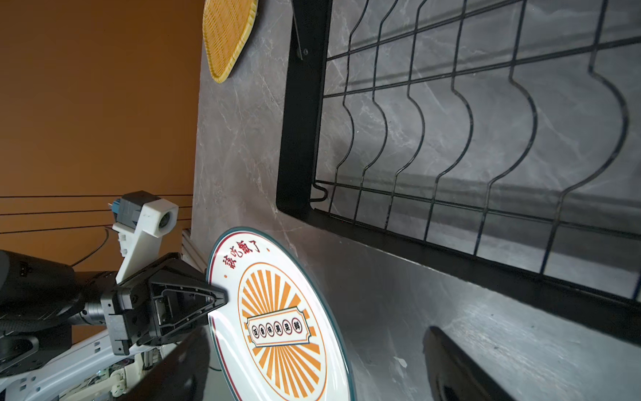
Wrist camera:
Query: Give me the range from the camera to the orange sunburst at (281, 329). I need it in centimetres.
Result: 22.0
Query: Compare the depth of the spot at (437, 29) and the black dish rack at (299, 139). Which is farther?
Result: black dish rack at (299, 139)
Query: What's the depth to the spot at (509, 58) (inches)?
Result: 7.0
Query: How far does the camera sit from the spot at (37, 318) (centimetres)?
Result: 23.0
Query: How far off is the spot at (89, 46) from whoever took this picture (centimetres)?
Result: 51.4
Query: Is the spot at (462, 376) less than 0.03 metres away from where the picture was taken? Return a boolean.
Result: false
